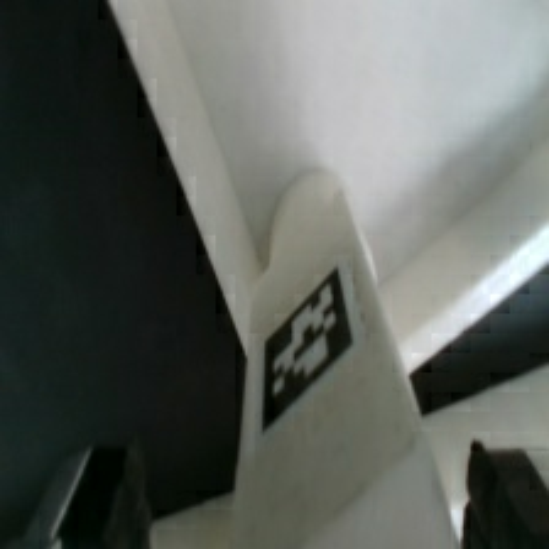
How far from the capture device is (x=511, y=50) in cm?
12.8

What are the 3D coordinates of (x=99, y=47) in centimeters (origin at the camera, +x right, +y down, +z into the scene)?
(-5.9, -4.2, 12.9)

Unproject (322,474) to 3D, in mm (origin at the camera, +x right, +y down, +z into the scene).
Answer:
(7, 18, 59)

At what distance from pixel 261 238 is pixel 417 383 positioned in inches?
2.81

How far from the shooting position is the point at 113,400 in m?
0.157

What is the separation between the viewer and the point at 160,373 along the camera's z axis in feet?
0.508

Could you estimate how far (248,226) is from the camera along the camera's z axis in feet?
0.457

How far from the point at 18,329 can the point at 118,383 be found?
0.129ft

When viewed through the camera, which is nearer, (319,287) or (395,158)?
(319,287)

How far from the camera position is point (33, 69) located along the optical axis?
13.0 centimetres

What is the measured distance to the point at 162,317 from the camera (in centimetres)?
15.0

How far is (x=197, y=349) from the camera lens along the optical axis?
0.153 m

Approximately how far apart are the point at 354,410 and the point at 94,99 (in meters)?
0.112

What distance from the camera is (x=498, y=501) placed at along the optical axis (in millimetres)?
71

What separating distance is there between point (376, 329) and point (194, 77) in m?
0.084

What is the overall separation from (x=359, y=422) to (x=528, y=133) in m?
0.111

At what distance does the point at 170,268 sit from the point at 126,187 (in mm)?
22

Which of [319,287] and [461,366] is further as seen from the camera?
[461,366]

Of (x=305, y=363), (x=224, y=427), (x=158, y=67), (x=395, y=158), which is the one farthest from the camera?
(x=224, y=427)

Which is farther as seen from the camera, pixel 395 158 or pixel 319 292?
pixel 395 158

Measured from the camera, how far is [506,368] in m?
0.154

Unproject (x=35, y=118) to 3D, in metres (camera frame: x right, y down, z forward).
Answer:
(-0.084, -0.029, 0.134)

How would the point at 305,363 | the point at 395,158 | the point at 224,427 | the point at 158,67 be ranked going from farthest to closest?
1. the point at 224,427
2. the point at 395,158
3. the point at 158,67
4. the point at 305,363
